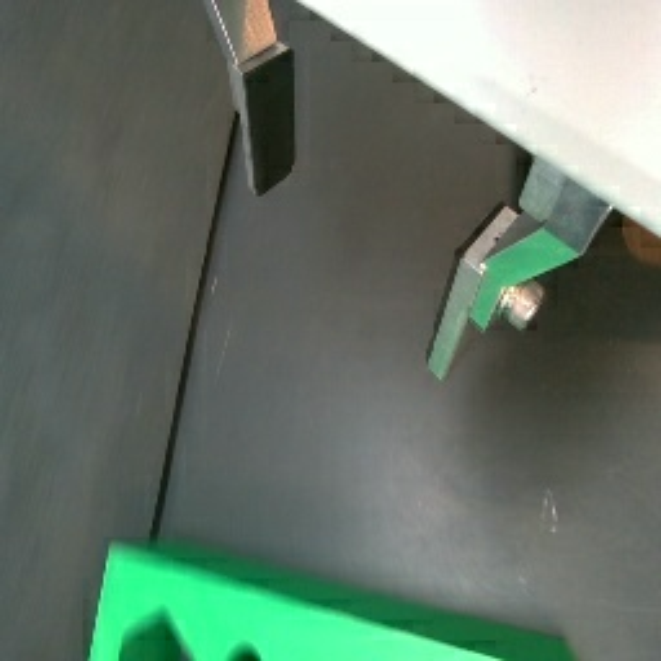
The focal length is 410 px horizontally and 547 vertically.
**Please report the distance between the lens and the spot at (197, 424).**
The depth is 27.8 cm.

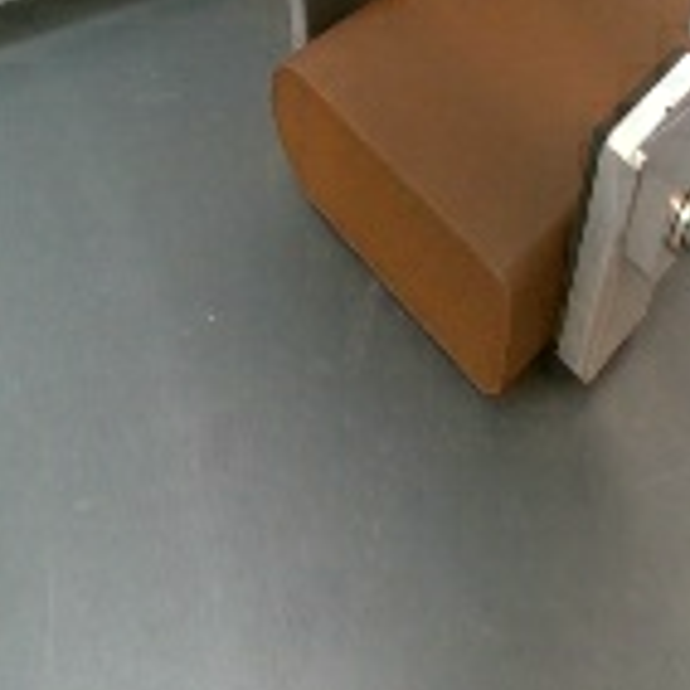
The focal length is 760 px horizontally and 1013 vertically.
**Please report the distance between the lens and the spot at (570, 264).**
The depth is 12.3 cm.

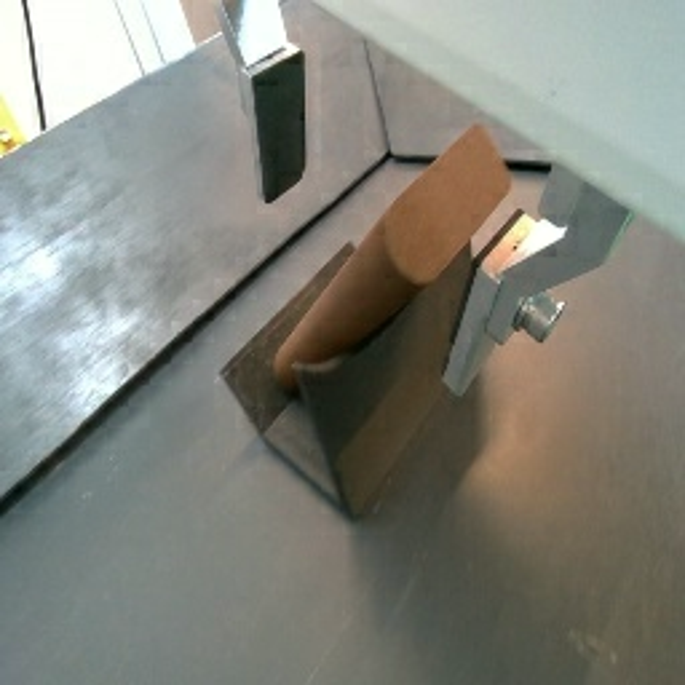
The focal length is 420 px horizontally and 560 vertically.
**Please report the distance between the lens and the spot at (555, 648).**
The depth is 14.8 cm.

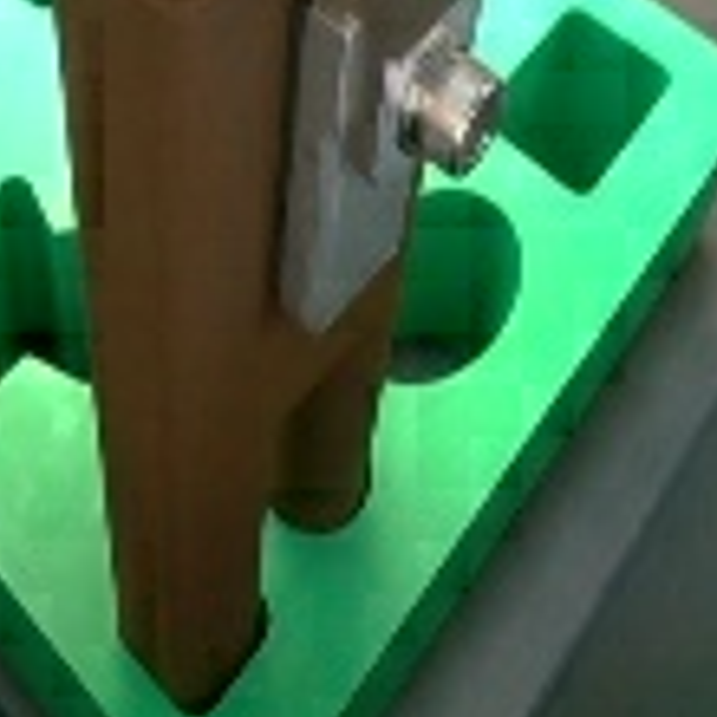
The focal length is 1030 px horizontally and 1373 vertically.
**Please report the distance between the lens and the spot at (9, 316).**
The depth is 27.6 cm.

